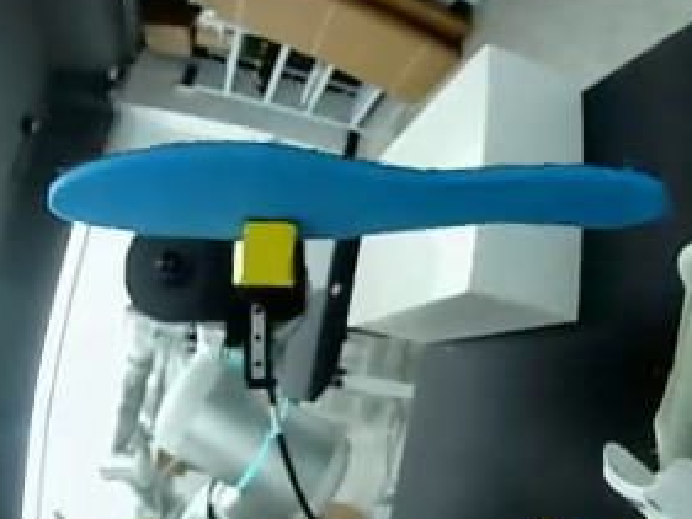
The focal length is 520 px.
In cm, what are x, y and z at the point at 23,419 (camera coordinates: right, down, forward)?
(-314.7, 141.6, 418.9)

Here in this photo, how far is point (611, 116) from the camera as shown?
53.4 centimetres

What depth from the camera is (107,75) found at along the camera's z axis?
16.012 feet

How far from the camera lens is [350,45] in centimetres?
343.6

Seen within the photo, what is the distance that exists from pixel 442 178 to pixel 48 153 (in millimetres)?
5509

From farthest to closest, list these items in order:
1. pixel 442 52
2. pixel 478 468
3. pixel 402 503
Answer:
pixel 442 52, pixel 402 503, pixel 478 468

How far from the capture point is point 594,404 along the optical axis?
0.45 meters

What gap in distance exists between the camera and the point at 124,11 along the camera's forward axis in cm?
429.7

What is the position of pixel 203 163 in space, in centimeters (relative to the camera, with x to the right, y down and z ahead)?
(-4.4, -3.1, 15.9)

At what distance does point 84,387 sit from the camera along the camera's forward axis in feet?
14.54

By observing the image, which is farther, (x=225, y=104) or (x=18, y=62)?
(x=225, y=104)

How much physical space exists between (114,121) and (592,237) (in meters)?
5.33

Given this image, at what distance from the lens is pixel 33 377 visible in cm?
429.0

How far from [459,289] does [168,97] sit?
206.40 inches

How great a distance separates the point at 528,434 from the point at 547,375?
71 millimetres

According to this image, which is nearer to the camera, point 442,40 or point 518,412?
point 518,412

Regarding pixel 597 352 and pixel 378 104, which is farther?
pixel 378 104

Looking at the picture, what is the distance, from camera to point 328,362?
1669mm

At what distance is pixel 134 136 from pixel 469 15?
3445 millimetres

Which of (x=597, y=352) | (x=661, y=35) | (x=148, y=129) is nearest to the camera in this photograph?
(x=597, y=352)

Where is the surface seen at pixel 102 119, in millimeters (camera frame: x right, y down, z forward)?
(-2485, -1535, 4872)

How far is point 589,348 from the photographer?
19.06 inches

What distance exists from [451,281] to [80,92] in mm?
5481
